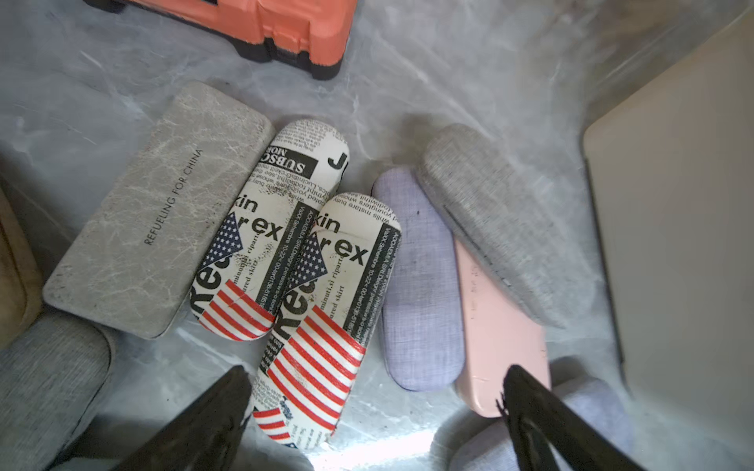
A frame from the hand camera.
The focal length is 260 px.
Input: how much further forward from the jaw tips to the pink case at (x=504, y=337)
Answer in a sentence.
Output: The along-axis distance from the fingertips to the pink case at (x=504, y=337) works out to 8.4 centimetres.
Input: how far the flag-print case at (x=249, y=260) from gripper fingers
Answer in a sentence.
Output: The flag-print case at (x=249, y=260) lies roughly 11.5 centimetres from the fingertips.
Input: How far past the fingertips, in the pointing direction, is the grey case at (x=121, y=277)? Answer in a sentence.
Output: The gripper's remaining advance to be level with the grey case at (x=121, y=277) is 7.0 centimetres.
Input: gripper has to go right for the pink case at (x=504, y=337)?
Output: yes
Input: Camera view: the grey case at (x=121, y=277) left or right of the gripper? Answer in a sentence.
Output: Aligning the TCP with the grey case at (x=121, y=277) requires a shift to the left.
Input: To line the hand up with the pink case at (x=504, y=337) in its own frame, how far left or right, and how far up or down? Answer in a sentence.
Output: To line the gripper up with the pink case at (x=504, y=337) in its own frame, it should move 9.9 centimetres to the right and 7.0 centimetres down.
